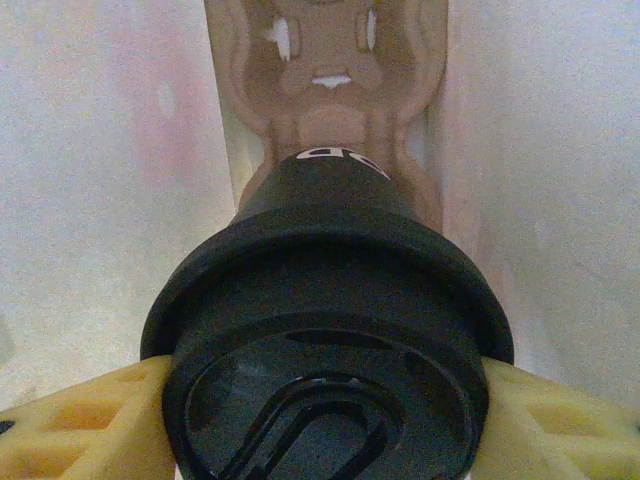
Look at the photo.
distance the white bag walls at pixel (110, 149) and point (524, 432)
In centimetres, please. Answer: 25.7
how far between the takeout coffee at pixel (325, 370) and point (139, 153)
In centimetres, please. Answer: 21.8
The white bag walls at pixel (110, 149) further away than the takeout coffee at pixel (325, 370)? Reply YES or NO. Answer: YES
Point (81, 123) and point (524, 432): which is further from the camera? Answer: point (81, 123)
